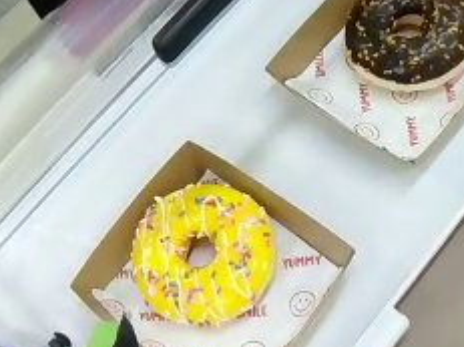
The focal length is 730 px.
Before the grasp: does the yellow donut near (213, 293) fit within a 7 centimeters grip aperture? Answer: no
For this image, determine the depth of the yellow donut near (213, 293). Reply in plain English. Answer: Roughly 43.5 centimeters.
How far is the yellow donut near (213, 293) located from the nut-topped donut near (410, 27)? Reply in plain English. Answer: It's about 23.7 centimeters.
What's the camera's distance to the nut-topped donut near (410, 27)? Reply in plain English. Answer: It's roughly 52.8 centimeters from the lens.
